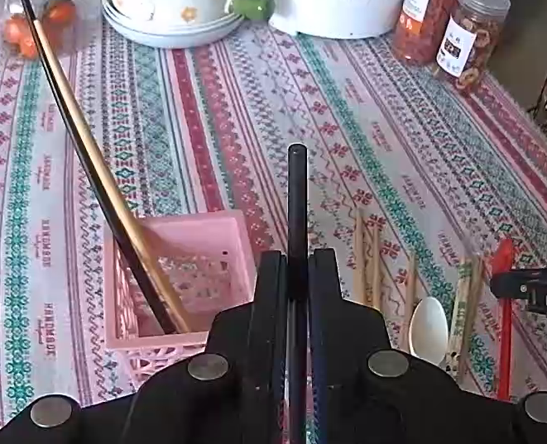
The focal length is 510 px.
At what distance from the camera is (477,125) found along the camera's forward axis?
51.6cm

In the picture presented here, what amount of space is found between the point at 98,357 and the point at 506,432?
0.977ft

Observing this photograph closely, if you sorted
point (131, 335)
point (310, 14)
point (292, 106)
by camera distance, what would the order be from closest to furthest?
point (131, 335)
point (292, 106)
point (310, 14)

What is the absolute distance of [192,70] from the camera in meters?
0.516

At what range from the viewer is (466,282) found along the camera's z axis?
1.241 feet

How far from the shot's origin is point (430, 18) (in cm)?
51.7

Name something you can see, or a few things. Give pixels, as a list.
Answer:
- dark slender chopstick (295, 207)

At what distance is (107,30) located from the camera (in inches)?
21.57

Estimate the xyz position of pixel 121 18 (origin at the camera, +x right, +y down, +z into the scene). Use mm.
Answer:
(-168, -214, 500)

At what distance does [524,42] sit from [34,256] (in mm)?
1454

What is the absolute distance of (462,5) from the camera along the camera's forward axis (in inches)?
18.56

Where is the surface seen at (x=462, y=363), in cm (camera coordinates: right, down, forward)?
(12.9, 10.3, 33.1)

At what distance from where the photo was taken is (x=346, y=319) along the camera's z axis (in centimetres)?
10.1

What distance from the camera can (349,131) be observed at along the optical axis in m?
0.487

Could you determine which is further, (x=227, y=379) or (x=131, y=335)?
(x=131, y=335)

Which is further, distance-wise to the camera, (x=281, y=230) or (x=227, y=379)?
(x=281, y=230)

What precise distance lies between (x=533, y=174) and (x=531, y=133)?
74mm

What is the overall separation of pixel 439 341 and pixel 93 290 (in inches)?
9.75
